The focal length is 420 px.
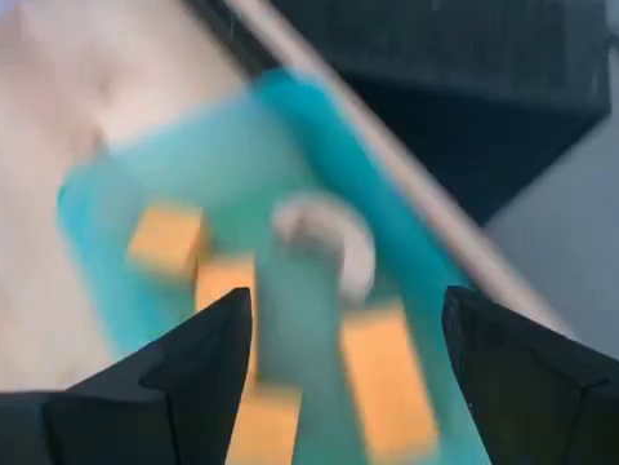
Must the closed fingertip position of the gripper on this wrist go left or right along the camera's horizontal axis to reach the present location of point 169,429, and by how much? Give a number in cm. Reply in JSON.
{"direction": "left", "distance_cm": 3.1}

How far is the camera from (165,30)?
0.283 meters

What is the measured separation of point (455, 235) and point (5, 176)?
0.841 feet

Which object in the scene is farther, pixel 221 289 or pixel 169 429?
pixel 221 289

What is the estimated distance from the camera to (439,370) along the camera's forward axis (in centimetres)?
19.4

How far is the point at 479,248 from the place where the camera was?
0.691 ft

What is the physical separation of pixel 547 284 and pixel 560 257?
0.090 metres

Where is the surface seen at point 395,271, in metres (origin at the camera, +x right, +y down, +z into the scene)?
(0.045, 0.021, 0.219)

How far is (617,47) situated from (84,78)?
66.23 inches

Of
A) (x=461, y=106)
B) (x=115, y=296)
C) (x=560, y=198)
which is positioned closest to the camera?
(x=115, y=296)

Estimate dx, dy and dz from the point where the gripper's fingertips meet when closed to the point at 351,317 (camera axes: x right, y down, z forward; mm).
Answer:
(11, 24, 104)

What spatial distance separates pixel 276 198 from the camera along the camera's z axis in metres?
0.237

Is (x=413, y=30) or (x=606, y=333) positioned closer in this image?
(x=413, y=30)

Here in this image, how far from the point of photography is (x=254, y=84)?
0.265m

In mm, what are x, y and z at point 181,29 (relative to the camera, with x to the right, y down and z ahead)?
(-87, -138, 284)

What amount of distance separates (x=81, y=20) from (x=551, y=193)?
1218mm

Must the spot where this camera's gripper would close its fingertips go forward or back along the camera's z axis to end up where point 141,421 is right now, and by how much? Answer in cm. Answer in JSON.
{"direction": "back", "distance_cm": 5.6}

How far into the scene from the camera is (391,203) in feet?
0.609

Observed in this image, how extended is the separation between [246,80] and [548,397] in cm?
24.9

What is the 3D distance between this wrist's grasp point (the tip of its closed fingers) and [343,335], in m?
0.077

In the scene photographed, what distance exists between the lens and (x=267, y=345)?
0.683ft

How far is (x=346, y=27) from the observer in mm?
642

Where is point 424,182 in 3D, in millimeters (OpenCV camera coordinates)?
(64, -27, 232)

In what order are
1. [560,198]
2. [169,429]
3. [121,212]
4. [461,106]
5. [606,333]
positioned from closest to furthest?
[169,429] → [121,212] → [461,106] → [606,333] → [560,198]

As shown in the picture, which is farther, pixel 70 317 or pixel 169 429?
pixel 70 317

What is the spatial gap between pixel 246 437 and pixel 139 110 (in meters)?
0.200

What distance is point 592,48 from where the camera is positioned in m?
0.635
